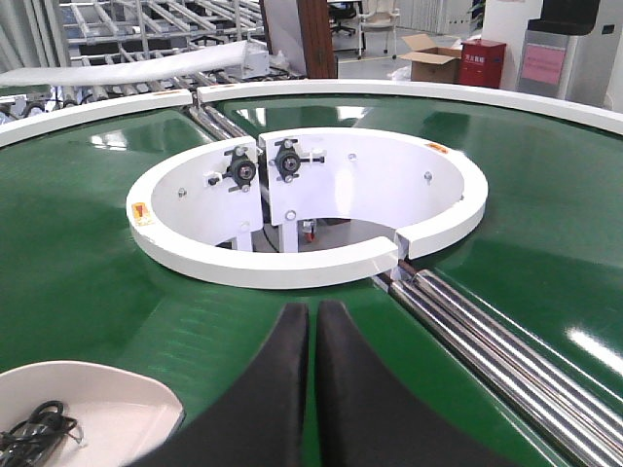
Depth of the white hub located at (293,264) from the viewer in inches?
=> 24.8 inches.
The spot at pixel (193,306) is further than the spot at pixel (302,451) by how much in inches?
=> 7.1 inches.
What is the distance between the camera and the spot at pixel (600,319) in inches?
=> 22.9 inches.
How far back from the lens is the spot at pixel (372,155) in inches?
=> 43.6 inches.
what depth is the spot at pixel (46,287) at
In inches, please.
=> 26.0 inches.
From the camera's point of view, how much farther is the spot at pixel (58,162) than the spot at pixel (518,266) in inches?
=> 15.5 inches.
